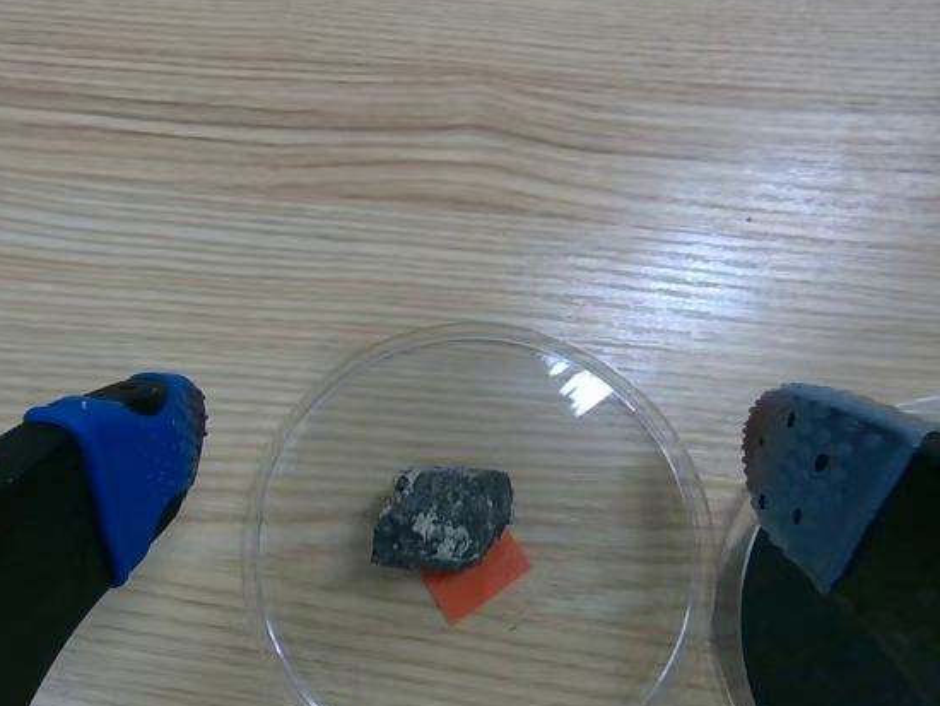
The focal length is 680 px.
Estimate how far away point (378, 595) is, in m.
0.14
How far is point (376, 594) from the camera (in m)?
0.14
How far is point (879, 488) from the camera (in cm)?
7.8
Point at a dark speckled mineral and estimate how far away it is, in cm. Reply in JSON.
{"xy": [440, 517], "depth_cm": 12.1}
